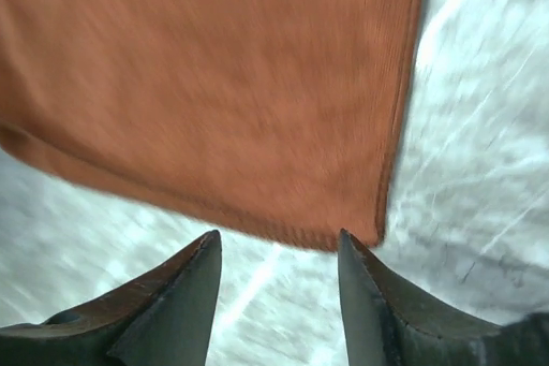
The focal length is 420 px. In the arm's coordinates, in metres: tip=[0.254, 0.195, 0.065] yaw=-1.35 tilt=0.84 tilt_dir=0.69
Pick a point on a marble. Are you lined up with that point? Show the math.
Marble: at (509, 201)
Spot straight below the gripper: (335, 214)
Gap right in the picture: about 0.072 m
Gap up in the picture: about 0.011 m
Picture right, in the arm's axes = (cos(yaw), sin(yaw)) = (cos(-1.35), sin(-1.35)) = (0.219, -0.976)
Picture up, in the arm's axes = (-sin(yaw), cos(yaw)) = (0.976, 0.219)
Move = gap right * picture right + gap up * picture up = 0.072 * (0.219, -0.976) + 0.011 * (0.976, 0.219) = (0.027, -0.068) m
Goal = tip + move = (0.254, 0.195) + (0.027, -0.068) = (0.281, 0.127) m
Length of the move = sqrt(0.027^2 + (-0.068)^2) = 0.073 m
Lined up (within 0.02 m)? 0.073 >= 0.02, so no
